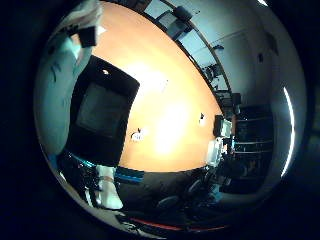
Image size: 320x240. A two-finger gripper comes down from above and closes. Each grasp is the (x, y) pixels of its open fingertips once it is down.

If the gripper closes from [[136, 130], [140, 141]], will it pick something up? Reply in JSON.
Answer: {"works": true}

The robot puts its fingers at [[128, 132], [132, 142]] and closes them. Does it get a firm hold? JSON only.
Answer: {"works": false, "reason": "slips"}

